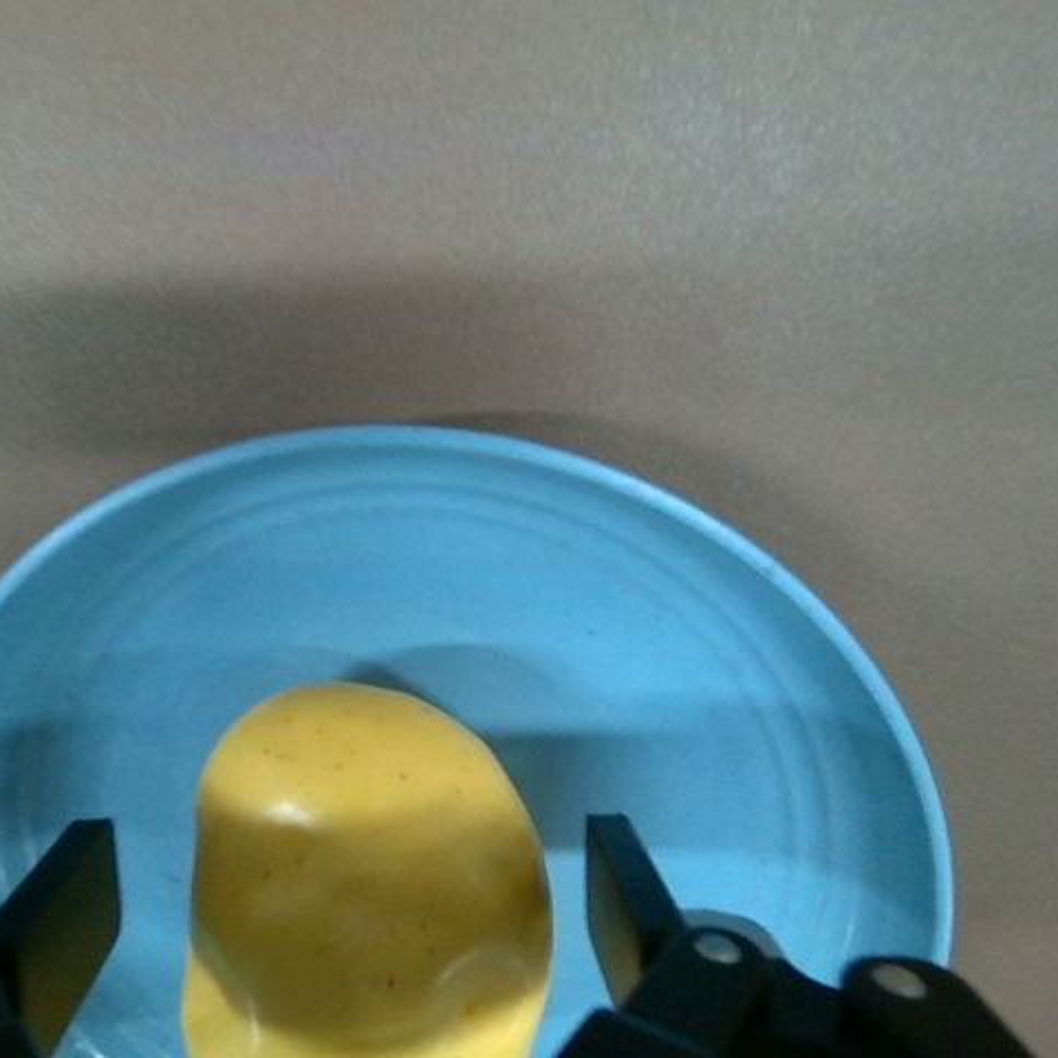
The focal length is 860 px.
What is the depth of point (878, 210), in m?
0.15
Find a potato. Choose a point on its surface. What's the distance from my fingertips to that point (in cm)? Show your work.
Where the fingertips would meet: at (352, 843), depth ≈ 16.4 cm
Potato: at (366, 871), depth ≈ 14.4 cm
Forward = object depth - fingertip depth = 14.4 - 16.4 = -2.0 cm
Right of the fingertips ≈ 0.4 cm
Down from the fingertips ≈ -0.2 cm
Total distance = √(forward² + right² + down²) = √((-2.0)² + 0.4² + (-0.2)²) = 2.0 cm
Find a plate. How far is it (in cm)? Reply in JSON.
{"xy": [691, 640], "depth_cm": 16.7}
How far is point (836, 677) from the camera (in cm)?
16.2
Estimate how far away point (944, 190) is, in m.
0.15
